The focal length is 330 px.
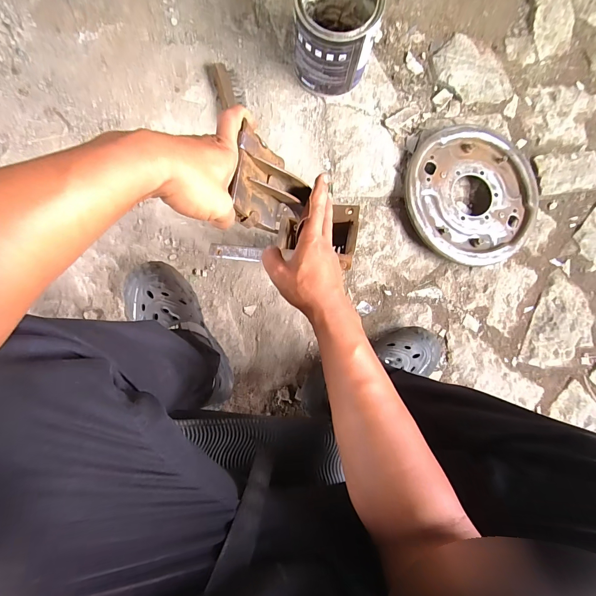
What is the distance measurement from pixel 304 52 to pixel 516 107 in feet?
1.723

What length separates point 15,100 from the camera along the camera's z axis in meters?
0.603

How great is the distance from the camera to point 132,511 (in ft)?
0.755

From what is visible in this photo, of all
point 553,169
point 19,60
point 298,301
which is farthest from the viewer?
point 553,169

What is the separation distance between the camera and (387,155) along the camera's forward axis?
2.275 feet

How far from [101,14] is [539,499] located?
964 millimetres

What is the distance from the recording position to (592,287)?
768mm

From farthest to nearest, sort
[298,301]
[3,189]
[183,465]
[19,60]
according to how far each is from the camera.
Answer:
[19,60] → [298,301] → [183,465] → [3,189]

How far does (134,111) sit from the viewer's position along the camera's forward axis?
0.636 m

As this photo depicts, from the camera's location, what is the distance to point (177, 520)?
0.840 ft

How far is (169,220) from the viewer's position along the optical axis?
0.638 meters

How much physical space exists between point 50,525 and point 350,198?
25.83 inches

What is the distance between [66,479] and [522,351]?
32.21 inches

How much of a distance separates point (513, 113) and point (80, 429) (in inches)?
39.05

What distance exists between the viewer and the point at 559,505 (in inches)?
10.40

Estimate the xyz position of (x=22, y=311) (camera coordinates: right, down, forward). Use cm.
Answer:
(-15.1, 0.7, 18.1)

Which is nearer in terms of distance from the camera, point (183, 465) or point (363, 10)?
point (183, 465)

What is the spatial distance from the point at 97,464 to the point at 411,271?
647 mm

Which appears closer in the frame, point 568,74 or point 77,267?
point 77,267

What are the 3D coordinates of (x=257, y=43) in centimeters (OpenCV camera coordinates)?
(-8.3, -51.7, 67.2)

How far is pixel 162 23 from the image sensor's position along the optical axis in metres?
0.643

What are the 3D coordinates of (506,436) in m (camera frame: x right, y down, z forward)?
(0.208, 0.138, 0.329)

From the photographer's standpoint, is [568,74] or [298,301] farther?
[568,74]
